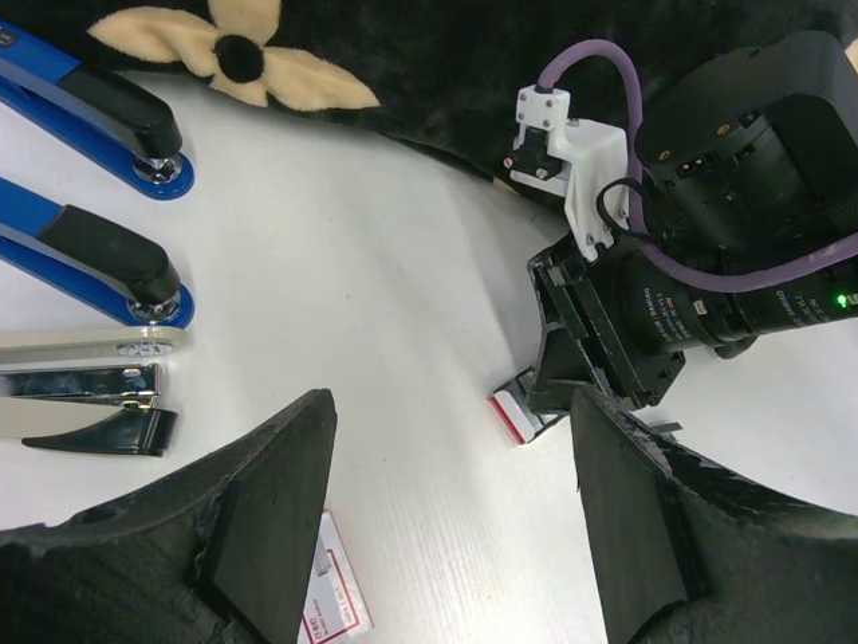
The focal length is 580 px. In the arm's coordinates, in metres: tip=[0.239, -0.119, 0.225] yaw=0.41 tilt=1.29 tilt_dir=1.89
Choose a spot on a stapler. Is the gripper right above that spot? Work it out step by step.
Stapler: pixel (81, 101)
Where the gripper would land: (344, 490)
Gap right in the image ≈ -0.168 m
Gap up in the image ≈ 0.198 m
Image right, in the arm's axes = (cos(yaw), sin(yaw)) = (cos(0.41), sin(0.41)) = (0.917, 0.399)
Image up, in the arm's axes = (-sin(yaw), cos(yaw)) = (-0.399, 0.917)
Move = gap right × image right + gap up × image up = -0.168 × (0.917, 0.399) + 0.198 × (-0.399, 0.917) = (-0.233, 0.115) m
Goal = tip + move = (0.239, -0.119) + (-0.233, 0.115) = (0.006, -0.004) m
Distance to move = √((-0.233)² + 0.115²) = 0.260 m
Lined up (within 0.02 m)? 0.260 ≥ 0.02, so no
